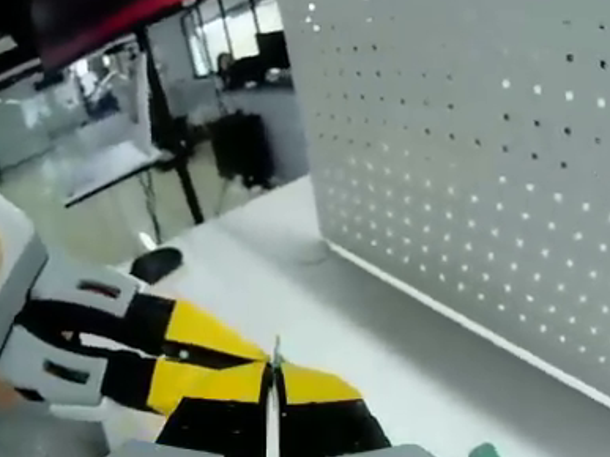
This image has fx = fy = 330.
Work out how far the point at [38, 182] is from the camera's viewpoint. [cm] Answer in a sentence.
Measured from the camera, the point at [38, 182] is 370.7 cm away.
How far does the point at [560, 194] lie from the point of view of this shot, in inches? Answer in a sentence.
Relative to the camera, the point at [560, 194] sits at a depth of 7.8 in.
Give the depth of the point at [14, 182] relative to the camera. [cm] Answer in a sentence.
The point at [14, 182] sits 374.6 cm from the camera.
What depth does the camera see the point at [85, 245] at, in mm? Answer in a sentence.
The range from the camera to the point at [85, 245] is 2616 mm.
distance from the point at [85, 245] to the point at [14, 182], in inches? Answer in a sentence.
The straight-line distance between the point at [85, 245] and the point at [14, 182] is 113.4 in.
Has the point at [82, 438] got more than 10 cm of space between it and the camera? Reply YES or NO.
YES
